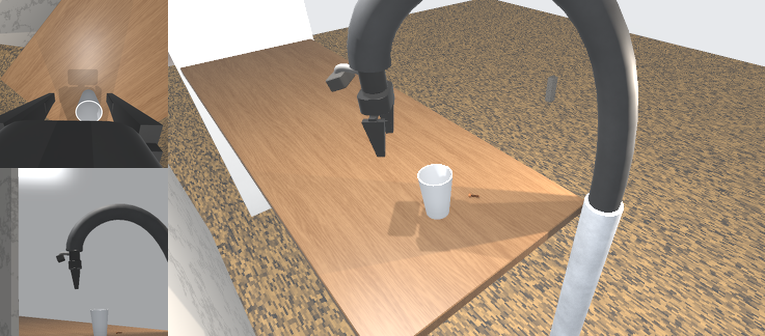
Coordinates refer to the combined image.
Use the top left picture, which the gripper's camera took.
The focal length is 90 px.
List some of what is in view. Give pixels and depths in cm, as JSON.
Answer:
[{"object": "cup", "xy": [88, 107], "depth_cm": 32.5}]

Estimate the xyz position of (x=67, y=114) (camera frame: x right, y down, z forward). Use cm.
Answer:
(-7.4, 13.6, 38.9)

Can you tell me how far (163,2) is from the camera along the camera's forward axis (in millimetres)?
256

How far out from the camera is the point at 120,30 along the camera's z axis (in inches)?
11.10

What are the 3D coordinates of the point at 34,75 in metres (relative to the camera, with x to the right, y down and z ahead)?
(-0.191, -0.031, 0.340)

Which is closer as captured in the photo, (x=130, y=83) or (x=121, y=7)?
(x=121, y=7)

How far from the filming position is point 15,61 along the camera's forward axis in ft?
1.069

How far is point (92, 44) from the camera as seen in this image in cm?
29.7

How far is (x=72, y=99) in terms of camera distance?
0.365 meters

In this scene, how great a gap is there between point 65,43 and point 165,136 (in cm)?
220.1

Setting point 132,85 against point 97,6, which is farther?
point 132,85

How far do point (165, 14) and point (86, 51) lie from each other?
0.860 feet

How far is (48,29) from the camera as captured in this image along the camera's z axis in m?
0.289

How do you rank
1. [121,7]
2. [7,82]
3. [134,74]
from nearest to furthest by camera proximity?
1. [121,7]
2. [134,74]
3. [7,82]

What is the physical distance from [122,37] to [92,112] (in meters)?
0.268

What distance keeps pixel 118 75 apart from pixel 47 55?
0.268 m

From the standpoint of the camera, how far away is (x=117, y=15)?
270 millimetres

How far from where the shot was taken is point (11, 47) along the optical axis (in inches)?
46.04
